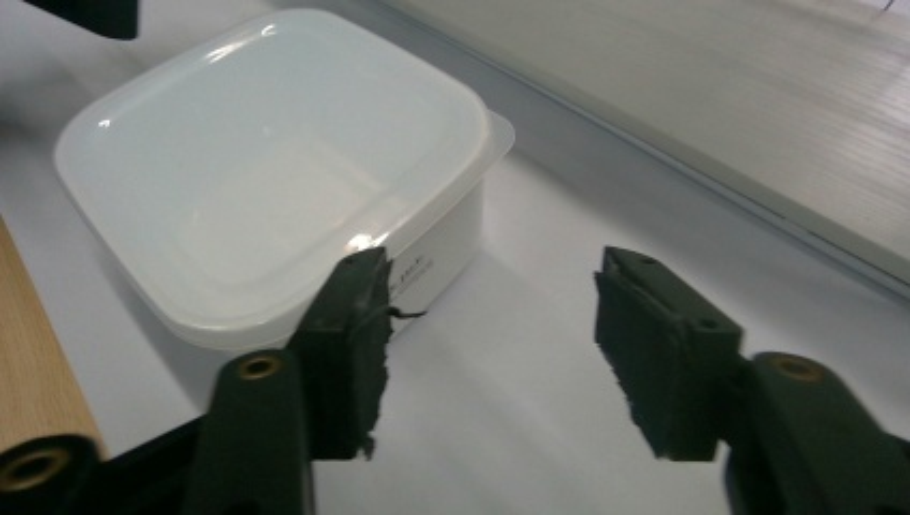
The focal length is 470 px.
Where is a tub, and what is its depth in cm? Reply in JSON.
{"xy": [280, 162], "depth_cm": 14.4}
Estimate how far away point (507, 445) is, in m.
0.155
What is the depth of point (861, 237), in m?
0.170
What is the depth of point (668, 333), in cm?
7.2
